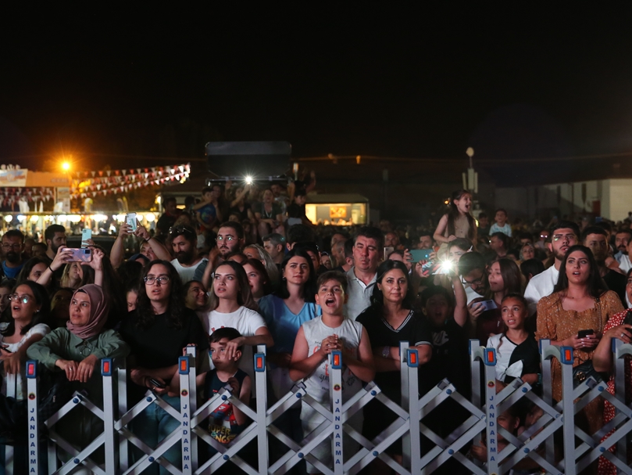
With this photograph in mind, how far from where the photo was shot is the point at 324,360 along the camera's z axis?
4.22 metres

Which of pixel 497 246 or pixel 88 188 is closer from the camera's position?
pixel 497 246

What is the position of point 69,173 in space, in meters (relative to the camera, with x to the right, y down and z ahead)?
(-10.22, -2.64, 27.57)

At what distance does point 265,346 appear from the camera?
4013 millimetres

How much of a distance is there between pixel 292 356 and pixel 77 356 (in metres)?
1.36

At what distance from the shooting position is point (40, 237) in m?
19.9

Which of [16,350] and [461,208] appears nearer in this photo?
[16,350]

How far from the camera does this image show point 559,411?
404 cm

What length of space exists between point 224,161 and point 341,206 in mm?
19801

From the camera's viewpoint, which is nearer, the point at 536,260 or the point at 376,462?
the point at 376,462

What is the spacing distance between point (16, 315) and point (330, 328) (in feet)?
6.92

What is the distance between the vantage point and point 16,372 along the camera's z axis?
3.98 metres

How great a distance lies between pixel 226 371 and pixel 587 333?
232 centimetres

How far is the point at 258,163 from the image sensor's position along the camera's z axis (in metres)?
11.2

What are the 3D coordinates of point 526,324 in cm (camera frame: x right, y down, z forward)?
(154, 63, 517)

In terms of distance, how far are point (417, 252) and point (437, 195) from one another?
34.9 metres

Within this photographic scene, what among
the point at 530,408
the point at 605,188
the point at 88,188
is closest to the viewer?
the point at 530,408

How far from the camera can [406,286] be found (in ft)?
15.2

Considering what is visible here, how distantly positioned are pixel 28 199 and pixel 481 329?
34601 millimetres

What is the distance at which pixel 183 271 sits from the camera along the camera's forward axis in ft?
21.2

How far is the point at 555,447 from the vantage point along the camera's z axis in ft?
13.8

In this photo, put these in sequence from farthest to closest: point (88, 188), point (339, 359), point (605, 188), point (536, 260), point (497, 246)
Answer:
point (605, 188) → point (88, 188) → point (497, 246) → point (536, 260) → point (339, 359)

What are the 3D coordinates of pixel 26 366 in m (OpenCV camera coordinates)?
(-1.68, 0.75, 3.89)
